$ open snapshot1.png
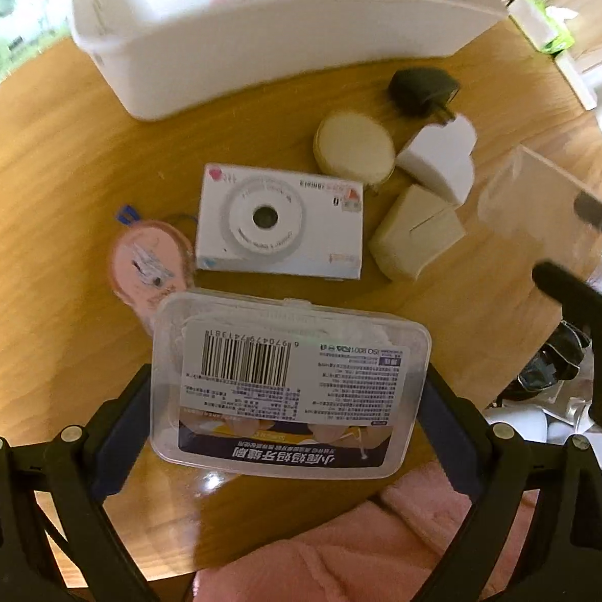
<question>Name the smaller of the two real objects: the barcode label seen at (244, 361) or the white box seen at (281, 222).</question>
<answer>barcode label</answer>
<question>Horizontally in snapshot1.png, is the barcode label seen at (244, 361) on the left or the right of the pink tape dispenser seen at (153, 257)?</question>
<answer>right</answer>
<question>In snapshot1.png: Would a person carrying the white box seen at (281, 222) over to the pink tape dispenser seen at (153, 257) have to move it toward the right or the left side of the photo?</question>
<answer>left</answer>
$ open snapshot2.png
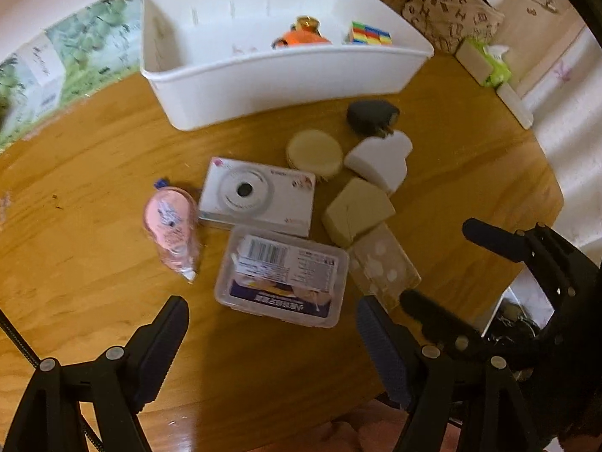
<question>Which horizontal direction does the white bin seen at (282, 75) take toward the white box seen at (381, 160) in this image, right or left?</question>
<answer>right</answer>
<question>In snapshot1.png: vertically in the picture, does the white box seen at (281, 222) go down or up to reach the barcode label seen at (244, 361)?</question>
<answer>down</answer>
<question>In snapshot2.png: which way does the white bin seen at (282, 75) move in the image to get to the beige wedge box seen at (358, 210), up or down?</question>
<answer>down</answer>
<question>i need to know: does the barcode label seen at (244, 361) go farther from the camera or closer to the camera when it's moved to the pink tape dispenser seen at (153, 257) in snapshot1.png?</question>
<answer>farther</answer>
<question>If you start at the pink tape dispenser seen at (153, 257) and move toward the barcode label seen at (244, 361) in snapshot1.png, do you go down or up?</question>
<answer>down</answer>
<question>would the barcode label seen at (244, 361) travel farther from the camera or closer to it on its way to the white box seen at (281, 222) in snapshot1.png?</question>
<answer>farther</answer>
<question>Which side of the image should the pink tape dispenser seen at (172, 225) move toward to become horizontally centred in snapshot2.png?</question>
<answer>right</answer>
